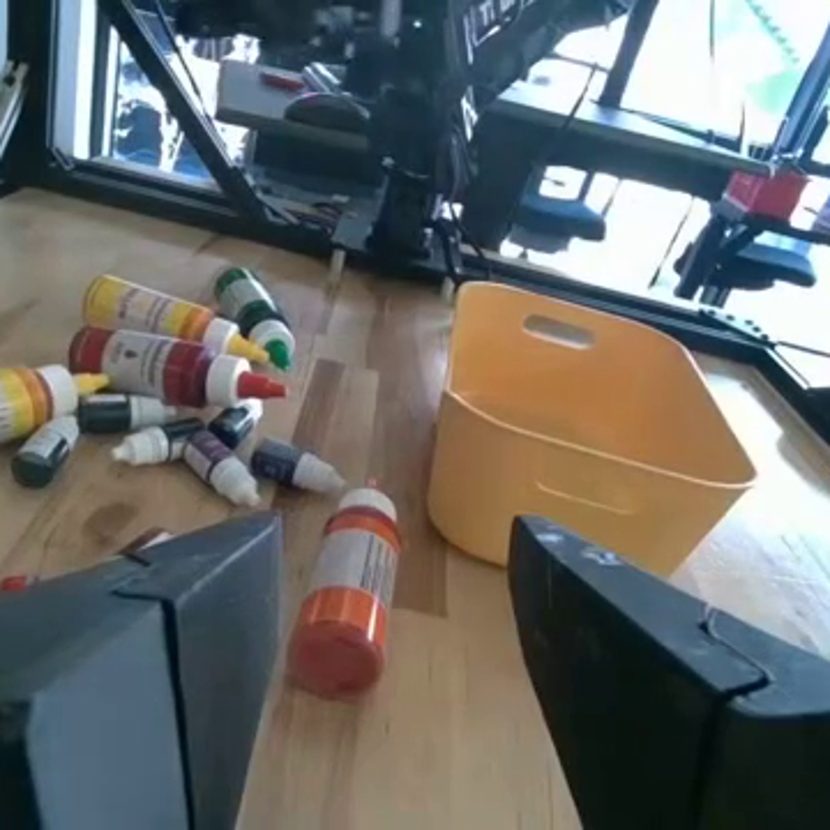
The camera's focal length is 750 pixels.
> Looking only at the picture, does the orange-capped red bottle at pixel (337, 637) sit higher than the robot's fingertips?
No.
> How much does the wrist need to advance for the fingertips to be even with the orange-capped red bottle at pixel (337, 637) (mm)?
119 mm or so.
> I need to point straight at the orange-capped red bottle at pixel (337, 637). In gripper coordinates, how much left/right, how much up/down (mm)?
Move the gripper 9 mm left and 105 mm down.
